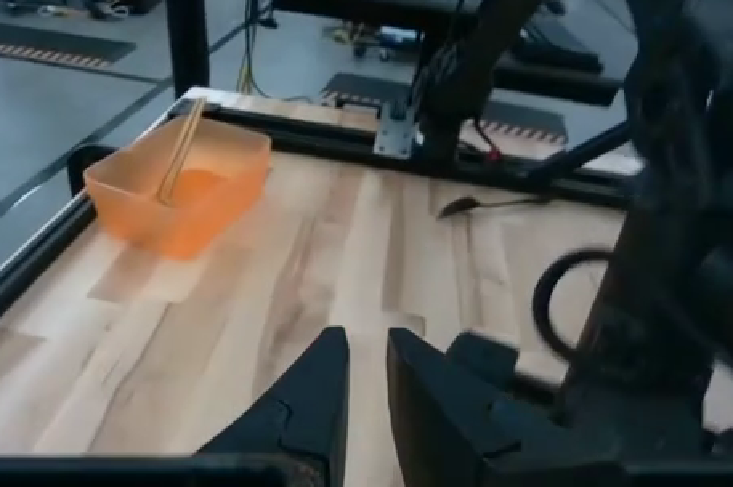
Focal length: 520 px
**Is the target, the orange bin seen at <172, 228>, left or right of where the fingers are?**
left

**How much distance separates the camera from the orange bin seen at <172, 228>?**
0.495m

